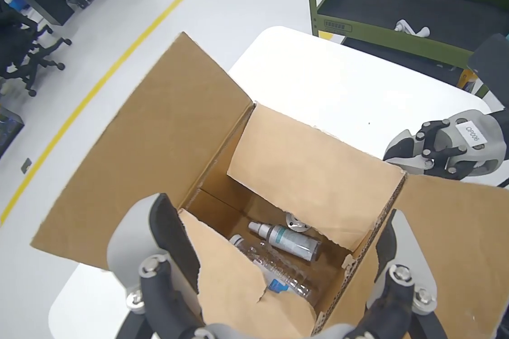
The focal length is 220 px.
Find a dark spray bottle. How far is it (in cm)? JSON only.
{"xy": [292, 242], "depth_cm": 38.0}
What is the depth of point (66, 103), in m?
1.671
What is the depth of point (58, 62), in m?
1.895
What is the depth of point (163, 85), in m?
0.244
